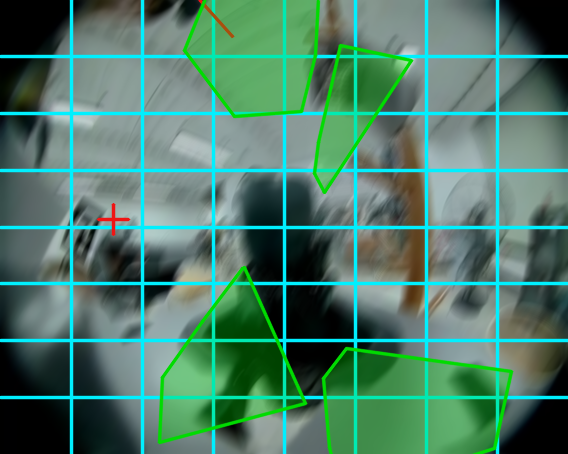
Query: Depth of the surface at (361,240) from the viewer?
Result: 2.40 meters
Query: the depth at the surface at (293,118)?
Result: 1.92 meters
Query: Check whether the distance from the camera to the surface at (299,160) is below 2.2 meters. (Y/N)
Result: N
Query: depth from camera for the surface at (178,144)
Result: 1.60 meters
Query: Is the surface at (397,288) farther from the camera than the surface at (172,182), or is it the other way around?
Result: the surface at (172,182)
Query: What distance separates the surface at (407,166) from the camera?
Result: 0.13 meters
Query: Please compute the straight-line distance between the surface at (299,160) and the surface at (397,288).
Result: 3.25 meters
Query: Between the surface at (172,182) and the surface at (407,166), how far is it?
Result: 5.33 meters
